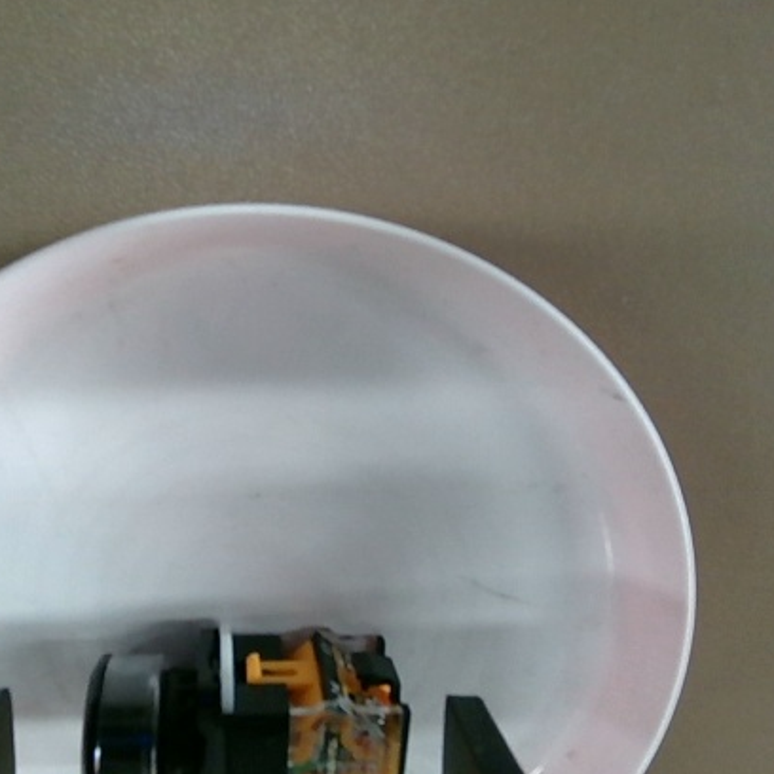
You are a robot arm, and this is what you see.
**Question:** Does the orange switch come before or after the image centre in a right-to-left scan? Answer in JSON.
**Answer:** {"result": "after"}

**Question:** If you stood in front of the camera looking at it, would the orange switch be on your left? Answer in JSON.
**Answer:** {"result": "no"}

